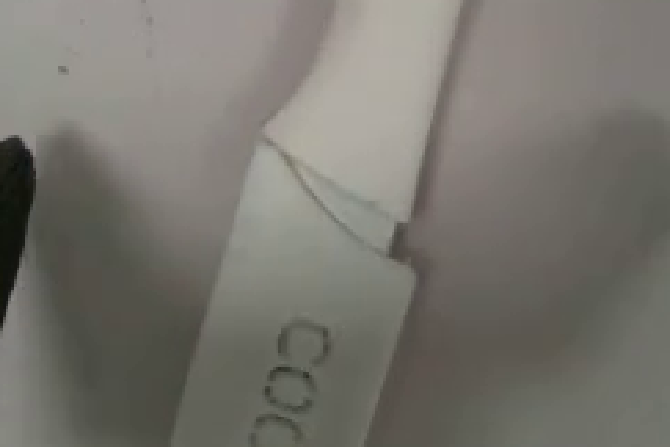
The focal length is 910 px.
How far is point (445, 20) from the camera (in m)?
0.124
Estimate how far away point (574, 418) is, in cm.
13.7
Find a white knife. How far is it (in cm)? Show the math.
Pixel: (312, 288)
Opposite edges: (252, 158), (411, 203)
Span in the image = √((411 - 252)² + (203 - 158)²) = 165 px
True span ≈ 2.3 cm
Depth = focal length × true span / span in the image = 910 × 2.3 / 165 = 12.7 cm
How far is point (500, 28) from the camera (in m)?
0.133
